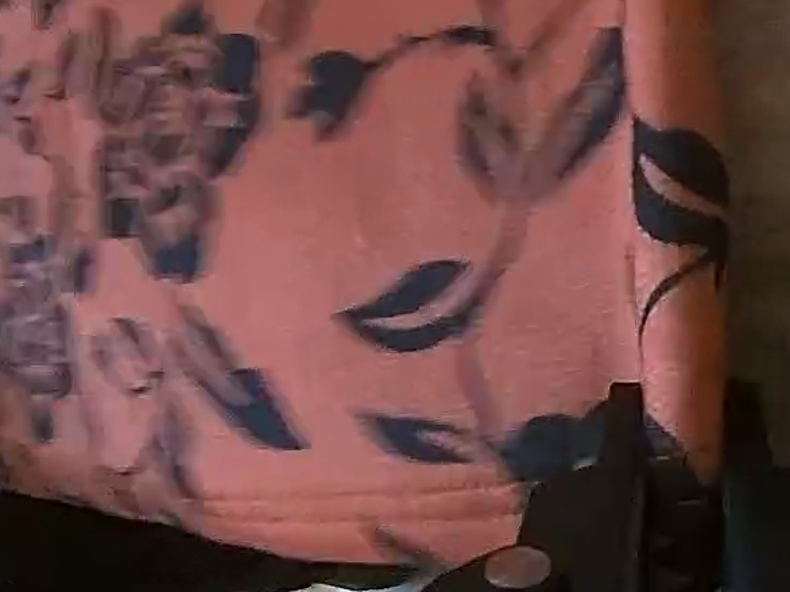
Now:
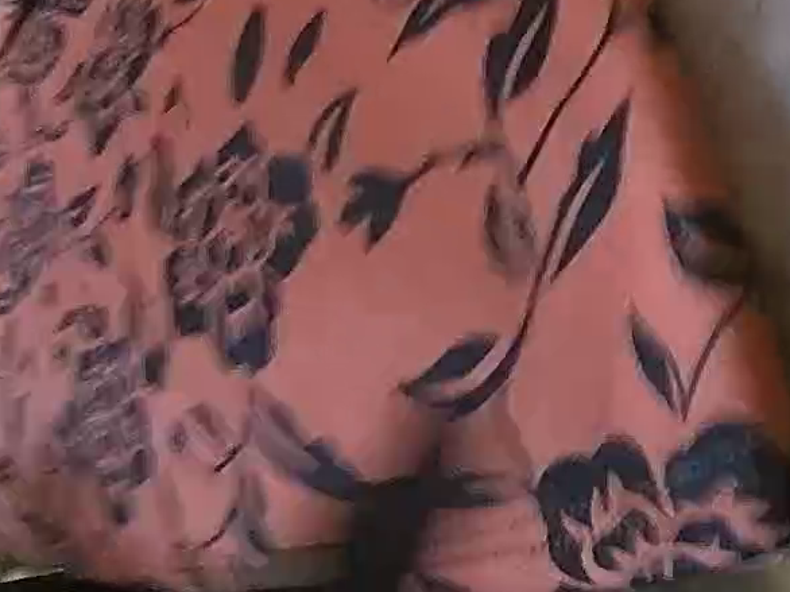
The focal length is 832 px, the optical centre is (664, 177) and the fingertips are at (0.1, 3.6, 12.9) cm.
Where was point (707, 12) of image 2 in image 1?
out of view
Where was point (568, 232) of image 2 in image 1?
[567, 143]
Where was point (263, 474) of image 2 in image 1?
[188, 402]
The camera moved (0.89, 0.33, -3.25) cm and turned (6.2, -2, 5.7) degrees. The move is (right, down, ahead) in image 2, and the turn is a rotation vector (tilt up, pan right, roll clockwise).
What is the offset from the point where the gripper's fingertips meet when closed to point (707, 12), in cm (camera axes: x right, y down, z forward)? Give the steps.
Same point in image 1: out of view, so can't triangulate
Depth ≈ 17.5 cm
Right of the camera = (x − centre x) × depth ÷ focal length = (707 − 664) × 17.5 ÷ 832 = 0.9 cm
Down from the camera = (y − centre y) × depth ÷ focal length = (12 − 177) × 17.5 ÷ 832 = -3.5 cm
Offset = (right, down, depth) − fingertips = (0.9, -3.5, 17.5) − (0.1, 3.6, 12.9) = (0.8, -7.1, 4.6) cm
Between the fingers? no
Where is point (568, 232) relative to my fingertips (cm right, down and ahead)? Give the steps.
Same point in image 1: (567, 143)
Lens distortion: small
Corrected for the turn = (567, 143) rotated by (-6.2, 2, -5.7) degrees = (598, 241)
Shift in x = 598 − 568 = 30 px
Pixels from centre = 598 − 664 = -66 px
Depth = (focal length × move right − pixels from centre × move ahead) ÷ shift = (832 × 0.89 − (-66) × (-3.25)) ÷ 30 = (740.48 − 214.5) ÷ 30 = 525.98 ÷ 30 = 17.5 cm
Right of the camera = (x − centre x) × depth ÷ focal length = (568 − 664) × 17.5 ÷ 832 = -2.0 cm
Down from the camera = (y − centre y) × depth ÷ focal length = (232 − 177) × 17.5 ÷ 832 = 1.2 cm
Offset = (right, down, depth) − fingertips = (-2.0, 1.2, 17.5) − (0.1, 3.6, 12.9) = (-2.1, -2.4, 4.6) cm
Between the fingers? no
